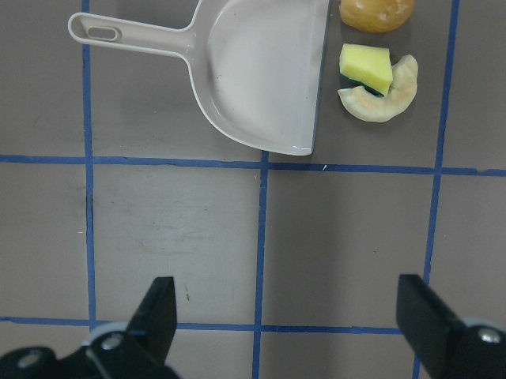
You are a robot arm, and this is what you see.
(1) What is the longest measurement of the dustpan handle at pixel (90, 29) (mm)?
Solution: About 132 mm
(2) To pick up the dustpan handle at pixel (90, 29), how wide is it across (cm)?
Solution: About 3.2 cm
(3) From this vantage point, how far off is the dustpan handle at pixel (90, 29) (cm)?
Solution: About 40.9 cm
